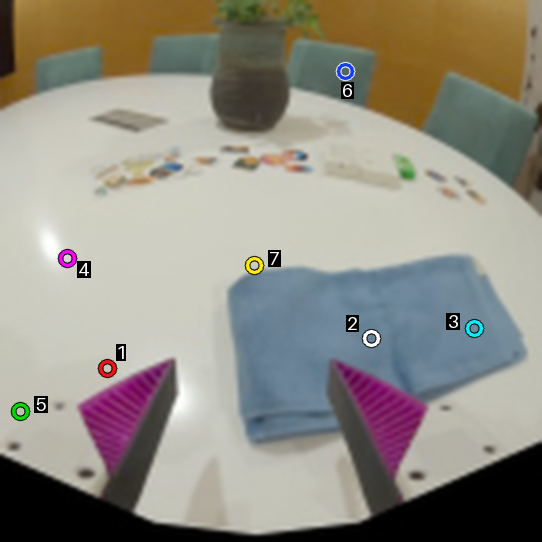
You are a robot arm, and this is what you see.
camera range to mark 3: 0.31 m
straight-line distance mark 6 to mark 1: 1.62 m
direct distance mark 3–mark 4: 0.52 m
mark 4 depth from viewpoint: 0.37 m
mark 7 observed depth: 0.39 m
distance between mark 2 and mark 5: 0.36 m
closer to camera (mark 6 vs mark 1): mark 1
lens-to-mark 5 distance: 0.21 m
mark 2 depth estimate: 0.30 m
